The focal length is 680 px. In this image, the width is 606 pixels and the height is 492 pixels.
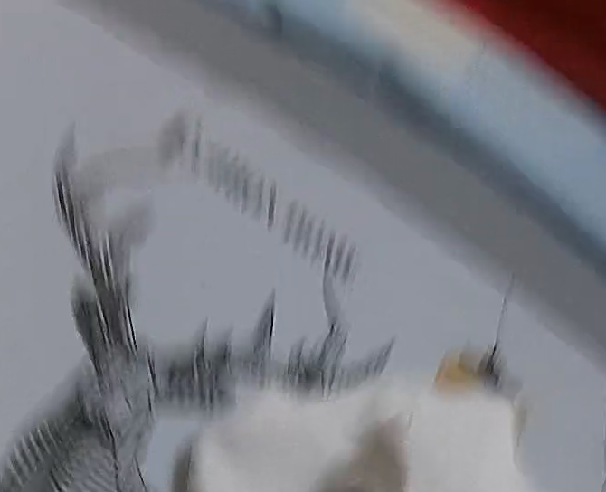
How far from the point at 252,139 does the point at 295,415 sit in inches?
6.87

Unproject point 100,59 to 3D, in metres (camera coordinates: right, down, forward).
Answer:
(-0.122, -0.114, 0.383)

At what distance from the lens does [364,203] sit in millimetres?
407

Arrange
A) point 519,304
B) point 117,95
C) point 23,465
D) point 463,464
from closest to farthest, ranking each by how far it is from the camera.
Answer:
1. point 23,465
2. point 463,464
3. point 117,95
4. point 519,304

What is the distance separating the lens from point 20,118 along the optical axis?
32.8 centimetres

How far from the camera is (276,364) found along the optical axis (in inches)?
12.08

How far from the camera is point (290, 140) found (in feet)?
1.35

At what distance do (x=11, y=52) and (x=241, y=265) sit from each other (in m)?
0.19

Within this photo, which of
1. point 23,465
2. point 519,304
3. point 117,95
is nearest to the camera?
point 23,465

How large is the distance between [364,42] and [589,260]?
24.2 centimetres

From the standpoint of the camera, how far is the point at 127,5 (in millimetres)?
429

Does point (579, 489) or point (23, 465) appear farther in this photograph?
point (579, 489)

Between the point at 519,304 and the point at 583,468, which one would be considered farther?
the point at 519,304

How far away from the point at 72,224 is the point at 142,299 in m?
0.05

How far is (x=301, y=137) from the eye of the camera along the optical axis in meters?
0.42

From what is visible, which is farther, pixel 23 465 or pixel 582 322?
pixel 582 322

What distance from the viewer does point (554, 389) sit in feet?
1.26

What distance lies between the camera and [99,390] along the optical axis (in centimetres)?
26.1

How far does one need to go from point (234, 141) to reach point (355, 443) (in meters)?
0.19

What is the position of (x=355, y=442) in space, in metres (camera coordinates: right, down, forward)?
(0.023, 0.089, 0.298)

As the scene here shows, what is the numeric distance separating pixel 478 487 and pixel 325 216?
171 mm

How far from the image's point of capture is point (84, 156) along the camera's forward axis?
33.3 cm

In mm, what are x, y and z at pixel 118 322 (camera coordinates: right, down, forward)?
(-80, 31, 285)
